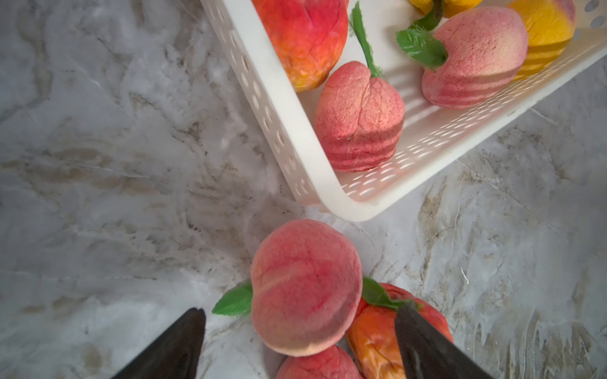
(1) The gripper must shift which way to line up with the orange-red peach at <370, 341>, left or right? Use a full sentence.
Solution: With respect to the fingers, the orange-red peach at <370, 341> is located on the right.
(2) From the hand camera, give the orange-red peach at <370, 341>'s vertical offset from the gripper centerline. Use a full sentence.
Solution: The TCP, moving up or down in the tool frame to center on the orange-red peach at <370, 341>, needs to go 0.039 m down.
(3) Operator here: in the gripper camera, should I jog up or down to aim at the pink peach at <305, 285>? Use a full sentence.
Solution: In the camera picture, the jaws need to travel toward the pink peach at <305, 285> by going up.
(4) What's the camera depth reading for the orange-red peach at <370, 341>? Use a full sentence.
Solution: Seen from the camera, the orange-red peach at <370, 341> lies at a depth of 0.125 m.
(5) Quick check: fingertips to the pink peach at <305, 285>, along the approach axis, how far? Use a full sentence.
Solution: Along where the gripper points, the separation between its tips and the pink peach at <305, 285> is 0.005 m.
